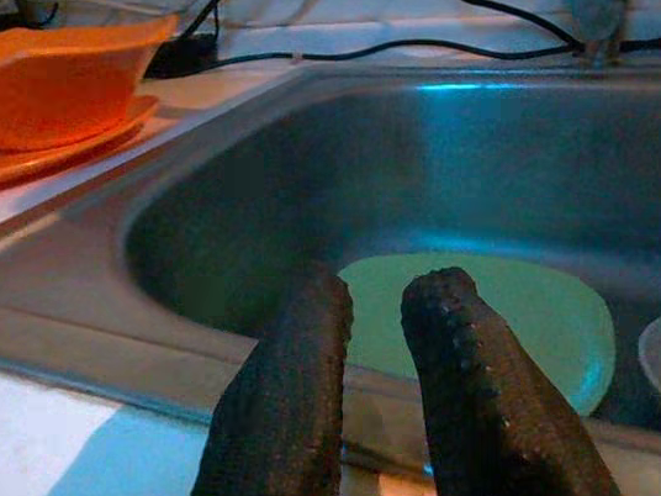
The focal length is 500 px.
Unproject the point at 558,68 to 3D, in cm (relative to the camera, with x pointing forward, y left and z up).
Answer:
(40.6, -19.1, 15.1)

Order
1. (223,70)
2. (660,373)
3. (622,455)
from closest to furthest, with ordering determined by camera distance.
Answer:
(622,455) < (660,373) < (223,70)

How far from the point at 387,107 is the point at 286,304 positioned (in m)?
0.376

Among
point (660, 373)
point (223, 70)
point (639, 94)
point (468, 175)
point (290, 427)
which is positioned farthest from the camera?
point (223, 70)

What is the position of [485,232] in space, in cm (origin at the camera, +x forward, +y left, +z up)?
(46.4, -14.7, 1.5)

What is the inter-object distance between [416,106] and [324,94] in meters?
0.081

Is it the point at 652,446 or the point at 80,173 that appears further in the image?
the point at 80,173

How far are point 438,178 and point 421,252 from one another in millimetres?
72

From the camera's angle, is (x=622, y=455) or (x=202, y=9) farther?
(x=202, y=9)

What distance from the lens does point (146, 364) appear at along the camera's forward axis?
0.440 ft

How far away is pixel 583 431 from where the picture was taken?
63mm

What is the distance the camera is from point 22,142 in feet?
1.005

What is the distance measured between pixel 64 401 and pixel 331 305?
3.37 inches

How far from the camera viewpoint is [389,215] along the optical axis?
0.469 m

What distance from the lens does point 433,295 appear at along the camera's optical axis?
0.090 m

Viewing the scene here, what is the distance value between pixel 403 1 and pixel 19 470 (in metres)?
0.507

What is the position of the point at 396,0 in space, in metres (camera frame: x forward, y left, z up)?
(0.497, -0.067, 0.252)

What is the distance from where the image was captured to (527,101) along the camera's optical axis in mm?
405

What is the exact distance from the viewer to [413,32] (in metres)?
0.497

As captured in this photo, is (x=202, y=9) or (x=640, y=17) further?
(x=202, y=9)

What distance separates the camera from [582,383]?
0.323m

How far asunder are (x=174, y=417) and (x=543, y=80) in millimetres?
396

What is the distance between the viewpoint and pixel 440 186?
0.457m
